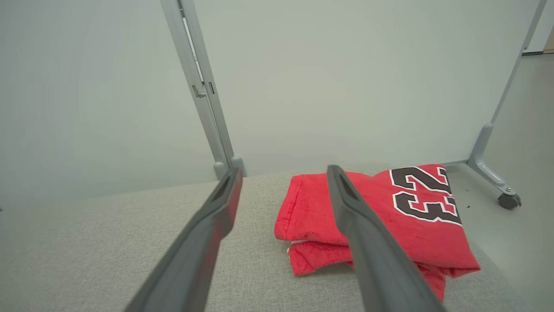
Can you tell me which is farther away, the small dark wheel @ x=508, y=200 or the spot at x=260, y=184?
It's the small dark wheel @ x=508, y=200.
